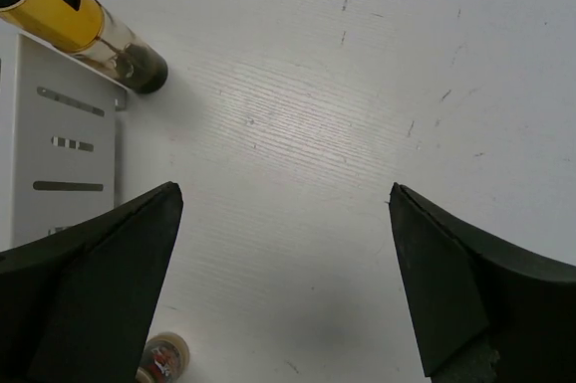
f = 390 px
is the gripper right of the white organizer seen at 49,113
Yep.
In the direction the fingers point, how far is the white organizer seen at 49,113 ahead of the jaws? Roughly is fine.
Close to 10 centimetres.
